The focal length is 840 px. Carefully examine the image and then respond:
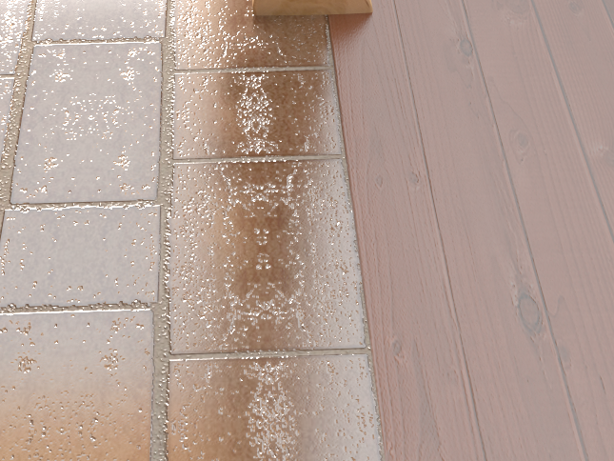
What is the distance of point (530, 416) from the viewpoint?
169 centimetres

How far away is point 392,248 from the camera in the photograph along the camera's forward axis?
190 centimetres

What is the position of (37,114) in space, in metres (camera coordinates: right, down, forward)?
(-0.67, -0.29, 2.07)

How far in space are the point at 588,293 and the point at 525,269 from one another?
0.45 feet

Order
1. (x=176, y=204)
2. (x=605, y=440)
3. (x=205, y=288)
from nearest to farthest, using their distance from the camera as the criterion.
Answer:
(x=605, y=440) < (x=205, y=288) < (x=176, y=204)

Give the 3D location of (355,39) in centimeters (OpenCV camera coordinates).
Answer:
(13, -51, 228)

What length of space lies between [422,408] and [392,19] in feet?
3.70

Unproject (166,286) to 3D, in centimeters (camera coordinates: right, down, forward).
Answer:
(-31, 12, 181)

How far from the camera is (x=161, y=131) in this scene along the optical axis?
2060 mm

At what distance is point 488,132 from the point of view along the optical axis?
2114 mm

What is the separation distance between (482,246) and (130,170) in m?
0.83

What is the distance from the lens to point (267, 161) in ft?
6.64

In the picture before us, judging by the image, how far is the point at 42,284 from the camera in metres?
1.80

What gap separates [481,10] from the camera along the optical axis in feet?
7.78

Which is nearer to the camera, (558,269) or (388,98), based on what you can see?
(558,269)

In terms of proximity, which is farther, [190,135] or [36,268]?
[190,135]

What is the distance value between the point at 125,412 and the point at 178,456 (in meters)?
0.14

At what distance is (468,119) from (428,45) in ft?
0.90

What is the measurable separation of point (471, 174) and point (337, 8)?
0.63m

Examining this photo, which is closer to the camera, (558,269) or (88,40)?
(558,269)

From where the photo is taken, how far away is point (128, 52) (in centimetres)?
221

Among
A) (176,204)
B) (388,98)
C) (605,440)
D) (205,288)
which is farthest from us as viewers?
(388,98)

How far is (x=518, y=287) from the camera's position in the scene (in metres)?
1.86
